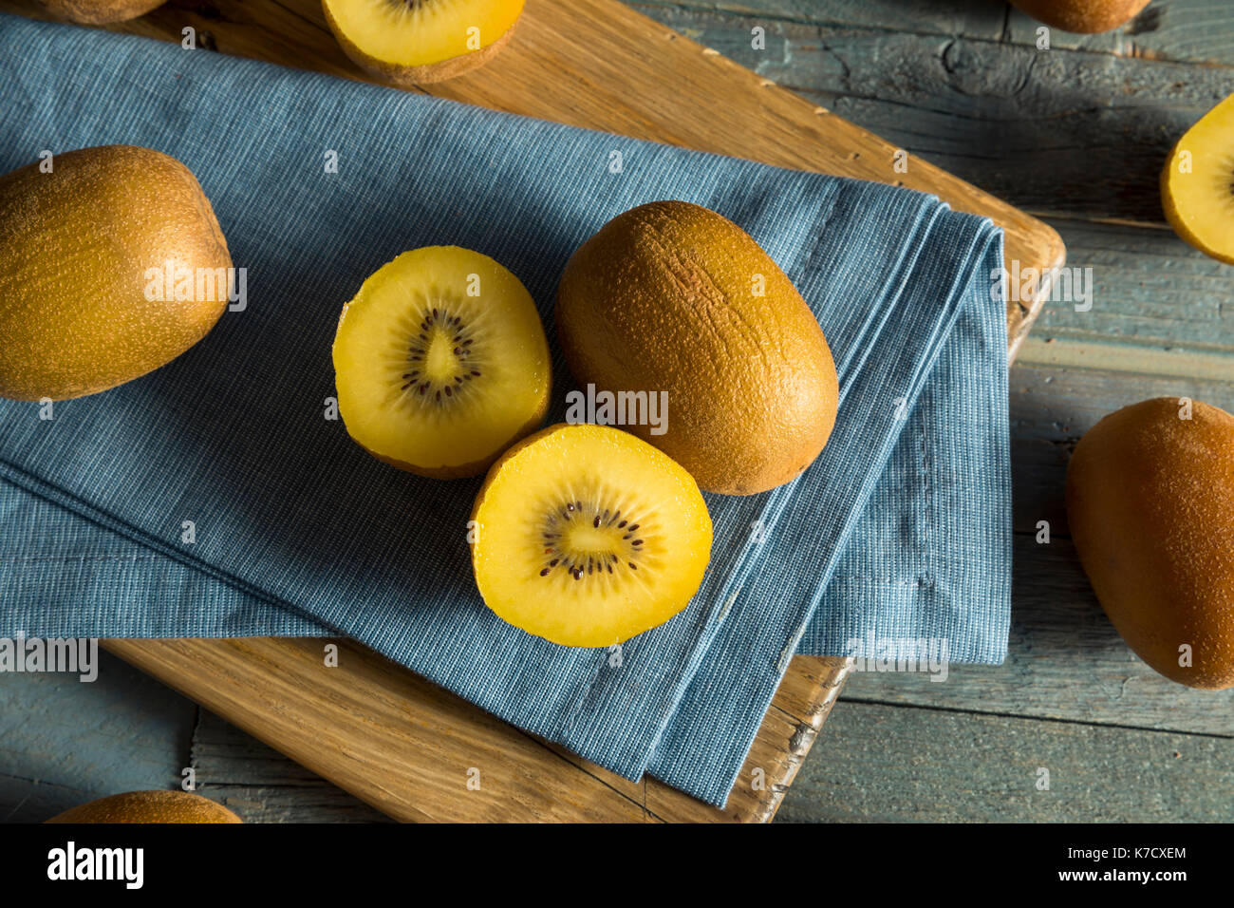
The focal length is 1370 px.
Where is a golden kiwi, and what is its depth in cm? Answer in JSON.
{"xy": [702, 345], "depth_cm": 30.8}
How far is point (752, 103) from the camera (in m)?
0.385
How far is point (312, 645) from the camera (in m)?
0.365
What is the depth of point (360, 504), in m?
0.354
